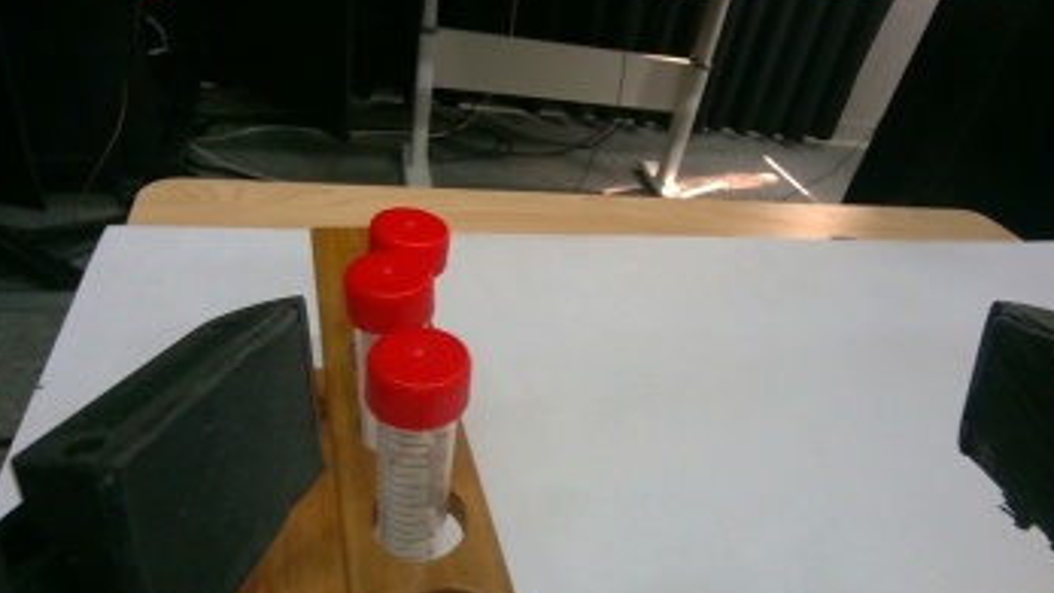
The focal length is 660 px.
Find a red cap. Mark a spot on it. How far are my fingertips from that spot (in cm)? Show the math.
Where the fingertips would meet: pixel (633, 343), depth: about 11.4 cm
Red cap: pixel (417, 357), depth: about 13.1 cm
Forward = object depth - fingertip depth = 13.1 - 11.4 = 1.7 cm
Right of the fingertips: about -4.1 cm
Down from the fingertips: about 0.4 cm
Straight-line distance = sqrt(forward^2 + right^2 + down^2) = sqrt(1.7^2 + (-4.1)^2 + 0.4^2) = 4.5 cm
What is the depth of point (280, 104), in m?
1.684
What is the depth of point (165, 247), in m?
0.352
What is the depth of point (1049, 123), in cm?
125.7
